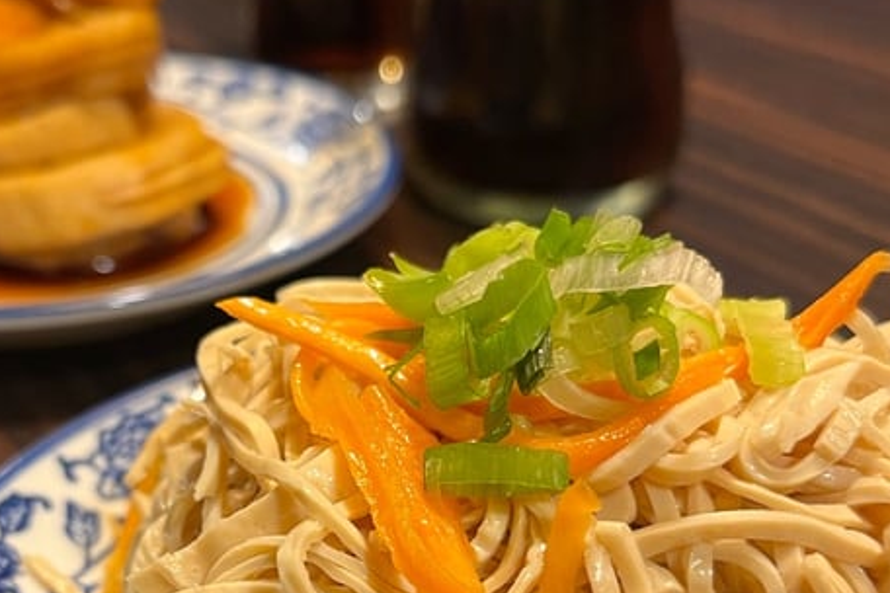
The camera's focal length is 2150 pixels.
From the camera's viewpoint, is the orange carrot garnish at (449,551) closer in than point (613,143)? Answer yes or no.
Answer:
Yes.
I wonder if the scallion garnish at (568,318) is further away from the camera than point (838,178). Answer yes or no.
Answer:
No.
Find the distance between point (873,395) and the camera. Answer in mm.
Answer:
282 mm.
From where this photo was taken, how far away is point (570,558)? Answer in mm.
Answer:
256 mm.
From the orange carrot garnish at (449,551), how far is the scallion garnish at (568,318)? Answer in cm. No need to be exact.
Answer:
3 cm.
